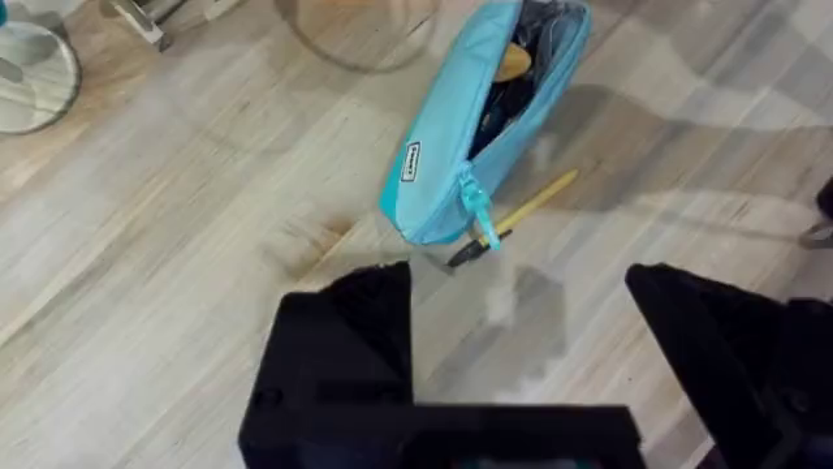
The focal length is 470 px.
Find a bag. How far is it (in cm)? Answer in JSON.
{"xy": [473, 164], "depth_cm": 33.1}
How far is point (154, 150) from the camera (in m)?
0.418
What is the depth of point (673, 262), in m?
0.431
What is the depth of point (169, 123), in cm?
42.1
